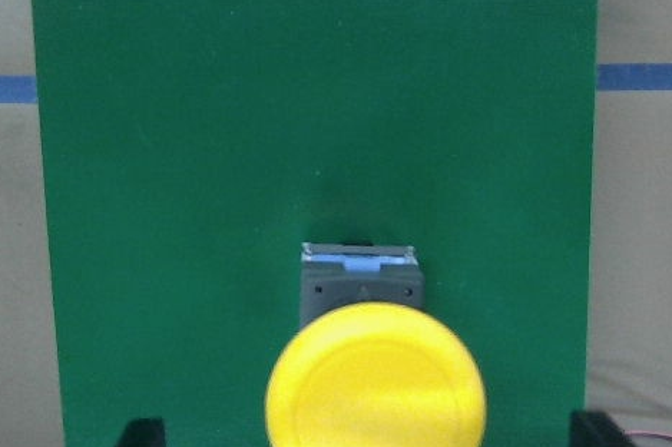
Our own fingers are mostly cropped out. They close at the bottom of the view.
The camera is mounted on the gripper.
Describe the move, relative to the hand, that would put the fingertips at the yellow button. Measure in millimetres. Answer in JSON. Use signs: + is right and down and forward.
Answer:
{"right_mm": 2, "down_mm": -14, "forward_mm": -16}
